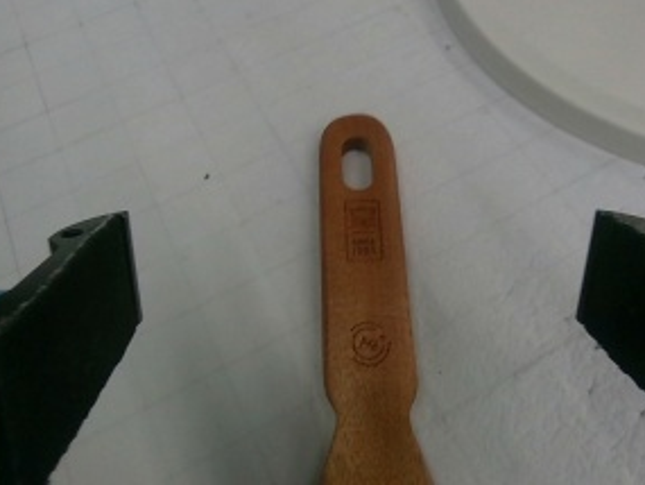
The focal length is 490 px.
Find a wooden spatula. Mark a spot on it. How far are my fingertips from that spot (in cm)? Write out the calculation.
Where the fingertips would meet: at (343, 241), depth ≈ 11.2 cm
Wooden spatula: at (367, 325), depth ≈ 13.4 cm
Ahead = object depth - fingertip depth = 13.4 - 11.2 = 2.2 cm
Right of the fingertips ≈ 0.8 cm
Down from the fingertips ≈ 2.4 cm
Distance = √(ahead² + right² + down²) = √(2.2² + 0.8² + 2.4²) = 3.4 cm
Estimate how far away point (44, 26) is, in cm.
20.4
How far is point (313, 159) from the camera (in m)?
0.167
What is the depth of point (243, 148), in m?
0.170
